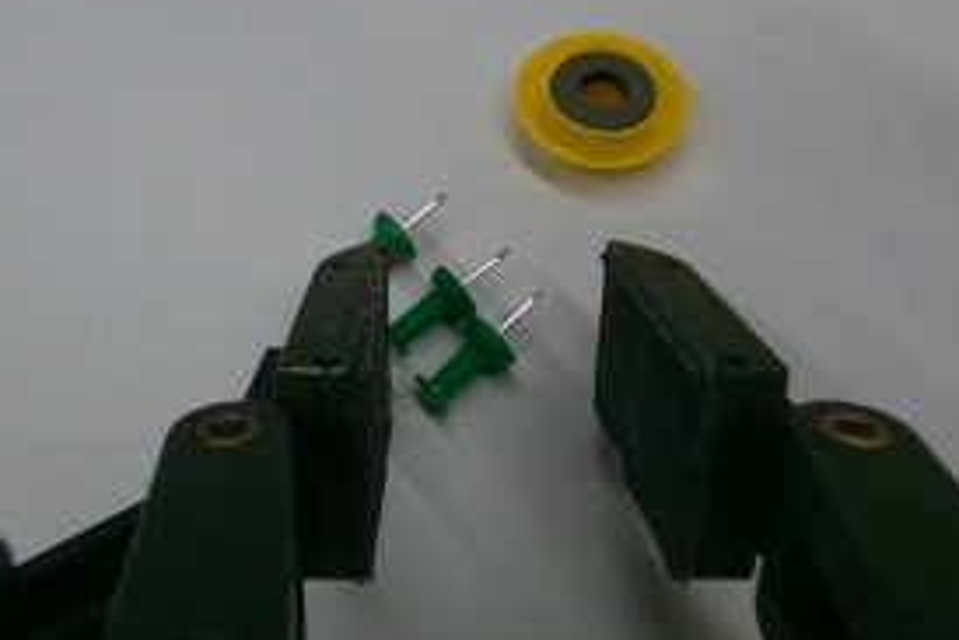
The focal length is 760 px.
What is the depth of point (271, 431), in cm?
6.2
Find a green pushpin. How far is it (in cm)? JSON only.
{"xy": [488, 354], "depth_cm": 10.9}
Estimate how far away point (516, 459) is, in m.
0.10
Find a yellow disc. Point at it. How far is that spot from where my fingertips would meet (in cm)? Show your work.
Where the fingertips would meet: at (492, 303), depth ~ 11.2 cm
Yellow disc: at (600, 89), depth ~ 13.0 cm
Ahead = object depth - fingertip depth = 13.0 - 11.2 = 1.8 cm
Right of the fingertips ~ 2.0 cm
Down from the fingertips ~ -3.5 cm
Straight-line distance = sqrt(ahead**2 + right**2 + down**2) = sqrt(1.8**2 + 2.0**2 + (-3.5)**2) = 4.4 cm
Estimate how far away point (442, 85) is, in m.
0.14
